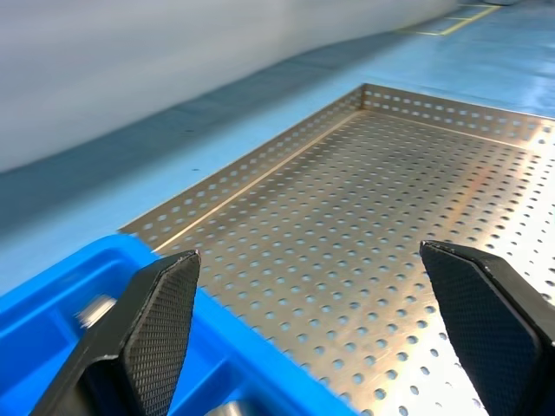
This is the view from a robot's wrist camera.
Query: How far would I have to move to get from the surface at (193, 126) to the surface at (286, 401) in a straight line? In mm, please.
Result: 429 millimetres
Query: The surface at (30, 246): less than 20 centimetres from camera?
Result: no
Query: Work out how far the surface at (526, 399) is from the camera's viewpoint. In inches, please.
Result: 2.5 inches
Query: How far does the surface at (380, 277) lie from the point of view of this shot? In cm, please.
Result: 28.0 centimetres
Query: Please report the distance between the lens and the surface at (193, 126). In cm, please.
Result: 50.6 centimetres
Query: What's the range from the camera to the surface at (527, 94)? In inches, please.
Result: 20.6 inches
